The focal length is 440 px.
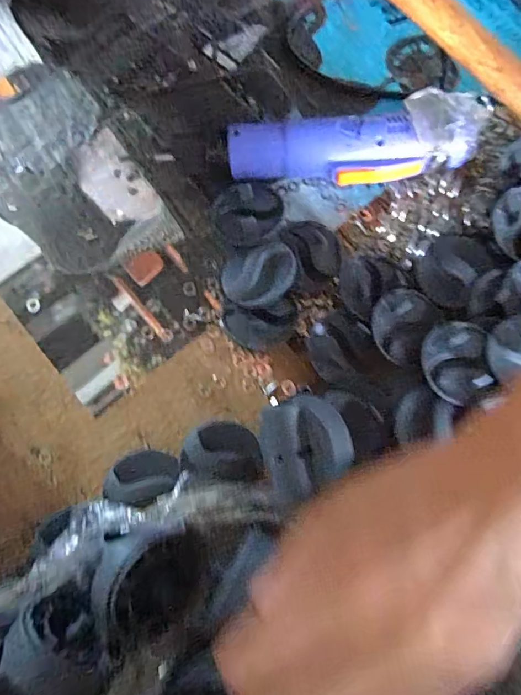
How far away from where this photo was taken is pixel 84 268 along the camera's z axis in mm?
363

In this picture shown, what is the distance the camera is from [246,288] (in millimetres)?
325

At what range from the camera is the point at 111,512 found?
0.289 metres

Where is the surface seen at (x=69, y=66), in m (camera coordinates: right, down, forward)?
(-0.169, -0.252, 0.410)

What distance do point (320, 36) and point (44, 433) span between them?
1.333ft

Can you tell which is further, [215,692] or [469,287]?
[469,287]

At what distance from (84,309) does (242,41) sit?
277 millimetres

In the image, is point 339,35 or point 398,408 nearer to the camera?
point 398,408

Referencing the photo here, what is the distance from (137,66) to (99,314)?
0.759 feet

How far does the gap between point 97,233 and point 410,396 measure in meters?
0.275

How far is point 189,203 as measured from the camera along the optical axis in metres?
0.368

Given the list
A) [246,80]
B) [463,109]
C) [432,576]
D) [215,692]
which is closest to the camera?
[432,576]

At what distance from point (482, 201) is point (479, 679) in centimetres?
31.7

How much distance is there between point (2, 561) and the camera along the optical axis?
0.322 meters

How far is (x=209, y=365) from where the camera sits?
1.129 ft

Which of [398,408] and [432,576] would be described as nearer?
[432,576]

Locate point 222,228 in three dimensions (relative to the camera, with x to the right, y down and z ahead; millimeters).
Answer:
(-29, -93, 352)

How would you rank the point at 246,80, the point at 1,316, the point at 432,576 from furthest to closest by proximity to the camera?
1. the point at 246,80
2. the point at 1,316
3. the point at 432,576

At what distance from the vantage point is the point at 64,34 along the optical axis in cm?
41.7

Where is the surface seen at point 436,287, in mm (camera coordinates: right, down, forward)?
(135, -46, 331)

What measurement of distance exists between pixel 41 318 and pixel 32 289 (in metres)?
0.025

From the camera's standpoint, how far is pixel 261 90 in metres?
0.389

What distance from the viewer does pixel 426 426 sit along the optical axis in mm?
292
